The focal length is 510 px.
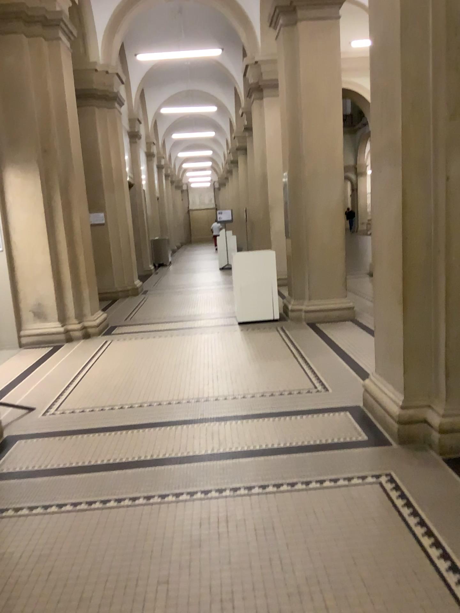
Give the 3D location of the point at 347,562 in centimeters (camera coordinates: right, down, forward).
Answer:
(50, 110, 217)

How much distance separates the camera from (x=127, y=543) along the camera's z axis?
241 cm

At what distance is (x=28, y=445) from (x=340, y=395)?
2.40 metres

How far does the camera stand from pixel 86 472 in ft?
10.3

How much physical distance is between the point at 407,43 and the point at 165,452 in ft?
9.50

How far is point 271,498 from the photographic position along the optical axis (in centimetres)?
270

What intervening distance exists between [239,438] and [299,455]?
0.48 m

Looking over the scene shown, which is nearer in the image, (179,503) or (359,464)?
(179,503)

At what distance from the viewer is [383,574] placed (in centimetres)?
208

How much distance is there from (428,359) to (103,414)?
250 cm

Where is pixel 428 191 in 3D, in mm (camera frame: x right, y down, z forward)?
(1174, -672, 3010)

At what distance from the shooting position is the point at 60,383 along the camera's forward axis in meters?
4.92

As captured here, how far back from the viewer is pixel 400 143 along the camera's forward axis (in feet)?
10.2

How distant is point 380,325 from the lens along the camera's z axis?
11.8 feet

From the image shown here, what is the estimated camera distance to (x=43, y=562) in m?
2.30

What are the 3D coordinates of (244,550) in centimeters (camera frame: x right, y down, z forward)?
(6, 111, 229)

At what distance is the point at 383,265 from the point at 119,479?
2.18 m

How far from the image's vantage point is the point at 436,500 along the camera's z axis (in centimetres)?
258

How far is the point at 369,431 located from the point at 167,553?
1692mm
